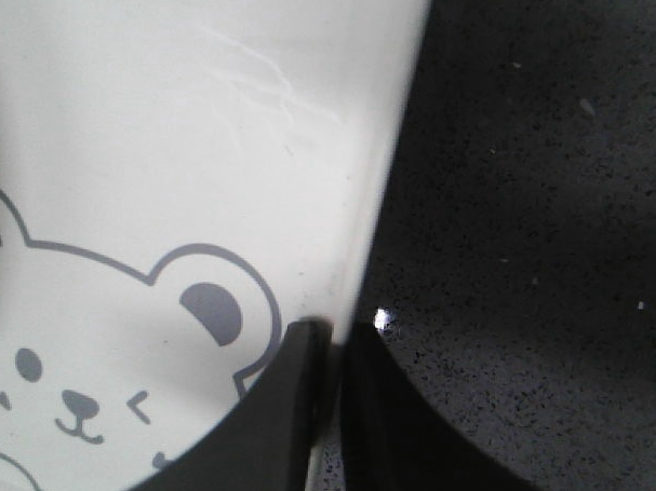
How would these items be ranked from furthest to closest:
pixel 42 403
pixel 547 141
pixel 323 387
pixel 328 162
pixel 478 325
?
pixel 478 325, pixel 547 141, pixel 42 403, pixel 328 162, pixel 323 387

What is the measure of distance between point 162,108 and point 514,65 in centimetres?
13.8

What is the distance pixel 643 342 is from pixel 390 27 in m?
0.165

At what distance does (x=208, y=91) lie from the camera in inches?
4.71

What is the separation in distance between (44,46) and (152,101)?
2.7 cm

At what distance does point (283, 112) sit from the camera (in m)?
0.120

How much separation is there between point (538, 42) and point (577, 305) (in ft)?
0.336

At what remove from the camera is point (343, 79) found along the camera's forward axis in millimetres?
116

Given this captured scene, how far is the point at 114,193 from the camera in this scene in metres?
0.133

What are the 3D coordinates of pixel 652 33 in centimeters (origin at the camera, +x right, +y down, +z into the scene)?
(11.6, -7.6, 18.9)

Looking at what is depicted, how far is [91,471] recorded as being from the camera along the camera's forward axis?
0.527ft

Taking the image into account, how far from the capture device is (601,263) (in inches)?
8.11

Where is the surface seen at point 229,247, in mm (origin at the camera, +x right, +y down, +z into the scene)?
(-24, 0, 133)

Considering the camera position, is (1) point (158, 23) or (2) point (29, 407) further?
(2) point (29, 407)

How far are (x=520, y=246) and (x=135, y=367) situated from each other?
14.6 centimetres

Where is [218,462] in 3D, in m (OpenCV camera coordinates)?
(-0.013, 0.026, 0.066)

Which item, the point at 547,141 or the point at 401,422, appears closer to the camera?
the point at 401,422

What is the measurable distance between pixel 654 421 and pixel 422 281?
0.107 meters

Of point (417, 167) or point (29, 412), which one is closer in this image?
point (29, 412)

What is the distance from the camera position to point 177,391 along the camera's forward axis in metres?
0.153

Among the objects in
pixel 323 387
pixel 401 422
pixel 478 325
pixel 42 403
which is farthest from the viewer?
pixel 478 325

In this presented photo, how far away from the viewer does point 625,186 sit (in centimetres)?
19.9

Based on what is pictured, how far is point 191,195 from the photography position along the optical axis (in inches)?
5.12
